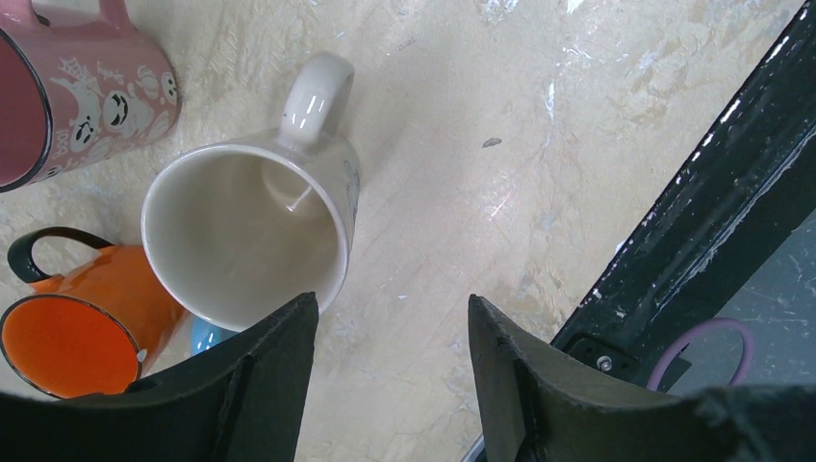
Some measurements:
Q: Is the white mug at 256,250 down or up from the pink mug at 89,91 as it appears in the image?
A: down
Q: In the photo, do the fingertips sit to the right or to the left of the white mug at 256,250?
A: right
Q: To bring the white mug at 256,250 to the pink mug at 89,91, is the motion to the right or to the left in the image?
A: left
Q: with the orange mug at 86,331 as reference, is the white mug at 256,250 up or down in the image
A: up
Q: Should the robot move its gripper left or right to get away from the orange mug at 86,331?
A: right
